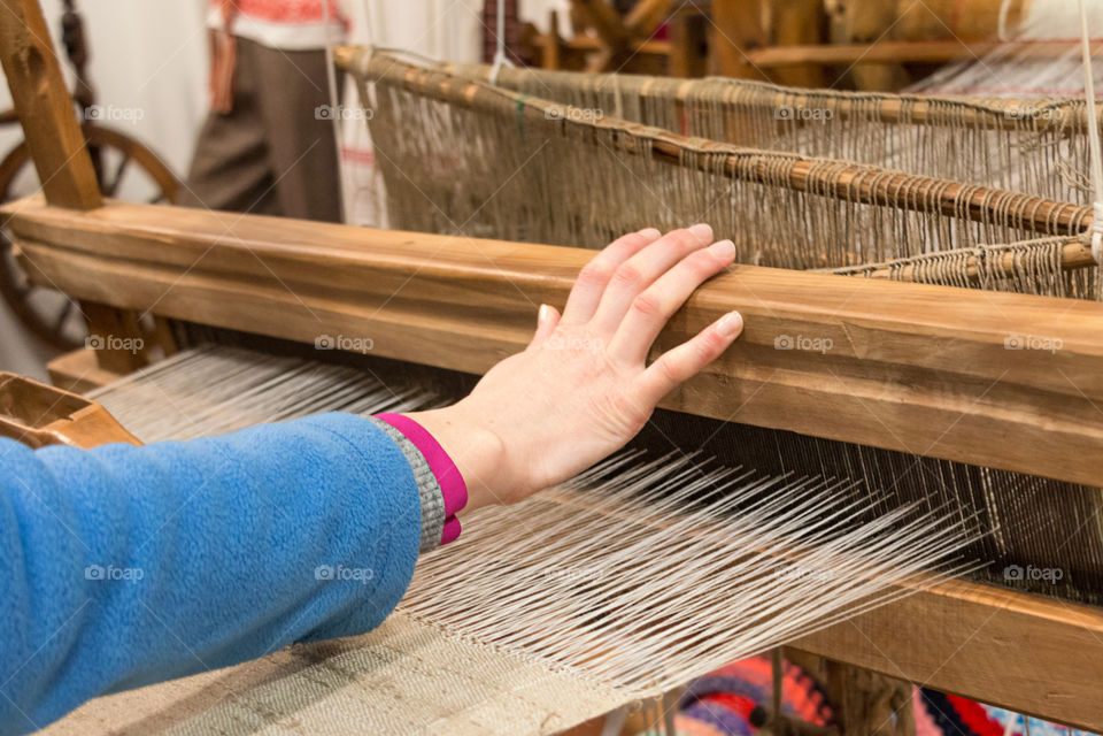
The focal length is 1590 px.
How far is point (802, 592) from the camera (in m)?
0.982
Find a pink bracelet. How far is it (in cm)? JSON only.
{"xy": [438, 469], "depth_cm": 92.9}
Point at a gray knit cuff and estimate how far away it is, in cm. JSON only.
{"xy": [422, 487], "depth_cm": 92.0}
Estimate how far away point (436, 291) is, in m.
1.117
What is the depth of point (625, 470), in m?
1.163
